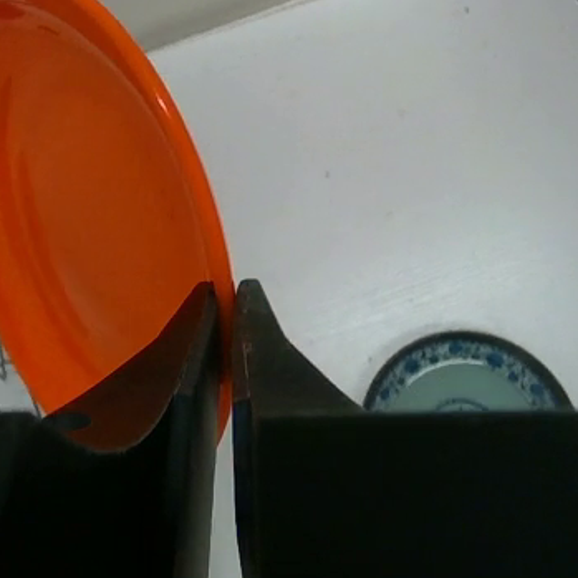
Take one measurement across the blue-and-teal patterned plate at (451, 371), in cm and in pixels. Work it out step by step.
Real span ≈ 11.7 cm
Opposite edges: (379, 373), (546, 370)
Span in pixels = √((546 − 379)² + (373 − 370)²) = 167 px
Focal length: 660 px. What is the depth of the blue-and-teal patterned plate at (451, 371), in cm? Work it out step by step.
Distance = focal length × real span ÷ span in pixels = 660 × 11.7 ÷ 167 = 46.2 cm
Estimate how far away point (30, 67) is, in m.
0.191
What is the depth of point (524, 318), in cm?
49.0
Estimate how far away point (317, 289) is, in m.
0.516
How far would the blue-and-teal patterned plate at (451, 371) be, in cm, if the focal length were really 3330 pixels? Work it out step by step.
Distance = focal length × real span ÷ span in pixels = 3330 × 11.7 ÷ 167 = 233.3 cm
